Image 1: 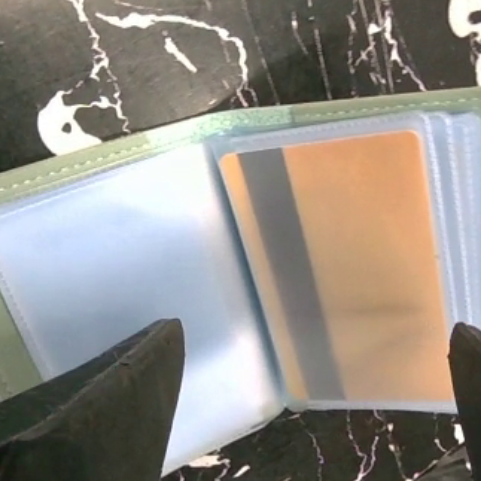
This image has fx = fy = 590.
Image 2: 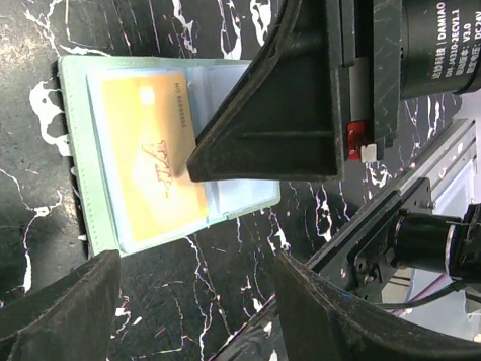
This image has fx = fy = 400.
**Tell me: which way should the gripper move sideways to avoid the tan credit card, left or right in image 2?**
right

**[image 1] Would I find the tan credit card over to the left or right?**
right

